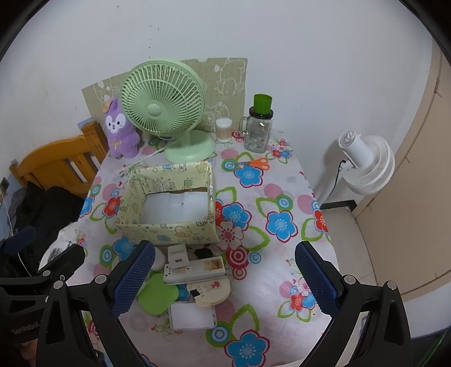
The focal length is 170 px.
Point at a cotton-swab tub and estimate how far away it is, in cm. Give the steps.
Pixel: (223, 130)
Edges: (224, 117), (224, 142)
Span in the image = 142 - 117 = 25 px
Physical span: about 8.5 cm
Distance = focal length * physical span / span in the image = 170 * 8.5 / 25 = 57.8 cm
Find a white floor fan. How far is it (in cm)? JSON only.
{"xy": [364, 164], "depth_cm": 53.5}
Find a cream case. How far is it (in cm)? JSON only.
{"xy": [210, 291], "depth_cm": 27.8}
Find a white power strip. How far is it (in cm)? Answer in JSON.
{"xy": [194, 271], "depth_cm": 30.3}
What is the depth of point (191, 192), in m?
0.44
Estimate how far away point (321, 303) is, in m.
0.07
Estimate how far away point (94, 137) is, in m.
0.51
